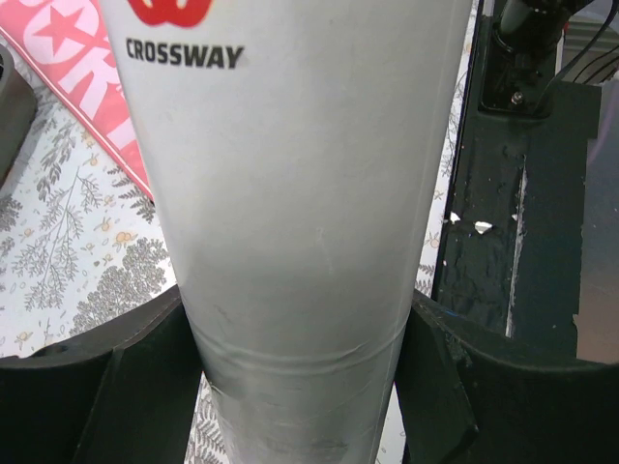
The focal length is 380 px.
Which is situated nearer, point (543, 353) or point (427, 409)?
point (543, 353)

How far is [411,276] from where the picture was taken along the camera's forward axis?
0.284 feet

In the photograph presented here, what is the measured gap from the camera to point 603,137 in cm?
37.3

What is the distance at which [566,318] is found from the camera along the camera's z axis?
0.326 m

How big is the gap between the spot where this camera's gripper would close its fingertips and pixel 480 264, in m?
0.263

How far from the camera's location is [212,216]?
0.216 ft

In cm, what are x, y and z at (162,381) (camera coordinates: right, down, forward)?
(-3.5, 3.7, 9.6)

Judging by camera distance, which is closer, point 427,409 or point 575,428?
point 575,428

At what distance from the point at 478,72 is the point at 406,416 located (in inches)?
16.26

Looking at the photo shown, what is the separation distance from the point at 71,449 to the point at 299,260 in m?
0.050

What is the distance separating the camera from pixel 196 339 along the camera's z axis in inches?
4.04

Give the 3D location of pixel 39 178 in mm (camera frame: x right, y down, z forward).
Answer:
(-314, -68, 448)

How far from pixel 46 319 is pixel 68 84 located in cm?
28.5

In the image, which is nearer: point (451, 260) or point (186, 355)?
point (186, 355)

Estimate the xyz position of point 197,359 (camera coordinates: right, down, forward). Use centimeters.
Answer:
(-3.5, 4.2, 12.8)

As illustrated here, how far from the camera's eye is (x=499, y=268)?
1.143ft

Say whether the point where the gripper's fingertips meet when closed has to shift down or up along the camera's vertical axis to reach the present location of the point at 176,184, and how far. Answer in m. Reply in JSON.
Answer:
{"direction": "up", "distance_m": 0.027}

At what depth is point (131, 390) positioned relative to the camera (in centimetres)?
7.8

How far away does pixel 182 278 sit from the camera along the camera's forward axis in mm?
86

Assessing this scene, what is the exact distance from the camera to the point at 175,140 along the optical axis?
6.0 centimetres

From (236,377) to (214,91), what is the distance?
69 mm

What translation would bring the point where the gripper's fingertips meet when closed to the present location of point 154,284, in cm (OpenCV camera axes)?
(-14.9, 3.2, 23.6)

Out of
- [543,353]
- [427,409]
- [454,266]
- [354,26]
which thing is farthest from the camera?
[454,266]

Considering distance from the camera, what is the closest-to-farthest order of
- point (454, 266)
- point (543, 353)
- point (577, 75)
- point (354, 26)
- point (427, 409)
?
point (354, 26) < point (543, 353) < point (427, 409) < point (454, 266) < point (577, 75)

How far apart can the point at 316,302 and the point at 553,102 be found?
0.436 metres

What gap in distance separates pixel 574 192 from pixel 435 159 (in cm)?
37.4

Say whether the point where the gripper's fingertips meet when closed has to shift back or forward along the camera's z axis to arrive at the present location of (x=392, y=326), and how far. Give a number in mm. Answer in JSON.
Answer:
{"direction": "back", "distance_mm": 59}
